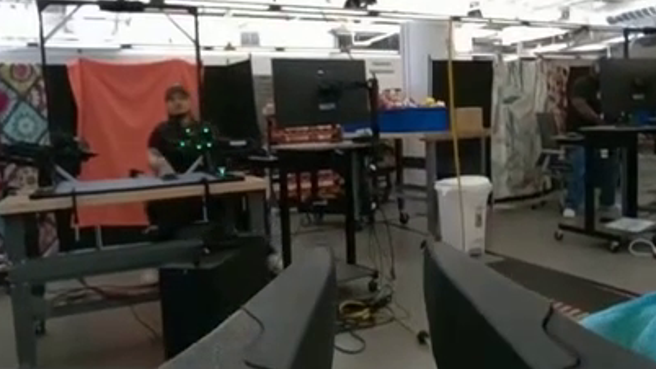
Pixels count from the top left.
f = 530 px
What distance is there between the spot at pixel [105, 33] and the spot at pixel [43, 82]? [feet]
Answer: About 2.3 feet, straight-line.
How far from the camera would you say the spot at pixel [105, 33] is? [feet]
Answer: About 15.5 feet.
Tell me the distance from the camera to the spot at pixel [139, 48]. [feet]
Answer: Estimated at 15.7 feet.
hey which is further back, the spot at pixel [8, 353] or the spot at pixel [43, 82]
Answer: Farther: the spot at pixel [43, 82]
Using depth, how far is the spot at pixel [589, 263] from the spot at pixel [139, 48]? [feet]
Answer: 13.8 feet or so.
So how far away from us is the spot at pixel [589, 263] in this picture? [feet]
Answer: That's 12.9 feet.
